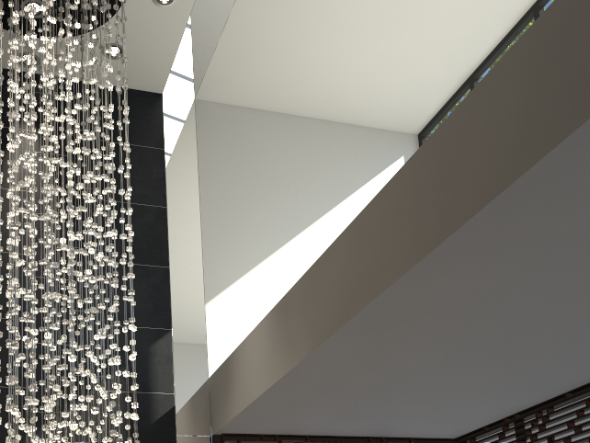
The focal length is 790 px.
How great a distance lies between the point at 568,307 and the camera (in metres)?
4.31

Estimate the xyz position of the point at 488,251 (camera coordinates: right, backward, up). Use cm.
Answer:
(84, -362, -14)

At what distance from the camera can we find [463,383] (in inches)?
214

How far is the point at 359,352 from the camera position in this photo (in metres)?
4.68

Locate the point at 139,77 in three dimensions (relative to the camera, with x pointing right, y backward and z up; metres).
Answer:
(-1.36, -7.42, 1.20)

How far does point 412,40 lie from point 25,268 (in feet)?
12.3

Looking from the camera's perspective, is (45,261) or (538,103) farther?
(45,261)

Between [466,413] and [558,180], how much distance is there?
3.46 meters

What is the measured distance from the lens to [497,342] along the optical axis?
4714 mm

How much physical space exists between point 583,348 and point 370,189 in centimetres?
343

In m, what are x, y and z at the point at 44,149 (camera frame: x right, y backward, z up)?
(-1.57, -5.22, 0.44)

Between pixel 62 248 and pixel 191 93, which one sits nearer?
pixel 62 248

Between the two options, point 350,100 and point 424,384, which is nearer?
point 424,384

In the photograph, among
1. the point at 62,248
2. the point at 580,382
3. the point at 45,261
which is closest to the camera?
the point at 45,261

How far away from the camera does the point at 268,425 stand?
6098 millimetres

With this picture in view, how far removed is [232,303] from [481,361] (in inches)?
100

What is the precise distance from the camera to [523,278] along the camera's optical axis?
3.91m

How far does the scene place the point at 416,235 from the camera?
12.2ft

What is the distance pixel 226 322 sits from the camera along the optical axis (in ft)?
22.3

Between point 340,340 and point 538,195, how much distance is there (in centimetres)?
159

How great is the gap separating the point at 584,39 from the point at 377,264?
143 centimetres

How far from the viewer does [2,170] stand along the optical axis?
21.9 ft

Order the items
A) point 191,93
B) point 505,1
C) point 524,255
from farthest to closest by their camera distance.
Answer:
point 191,93, point 505,1, point 524,255
